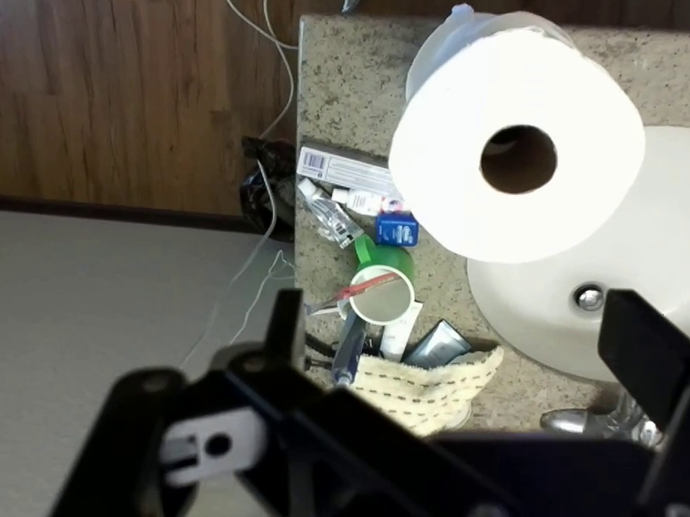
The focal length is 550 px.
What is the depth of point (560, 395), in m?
0.751
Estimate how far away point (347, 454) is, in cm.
8.3
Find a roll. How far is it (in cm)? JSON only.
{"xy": [518, 146], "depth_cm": 33.3}
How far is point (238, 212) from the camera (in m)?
1.627
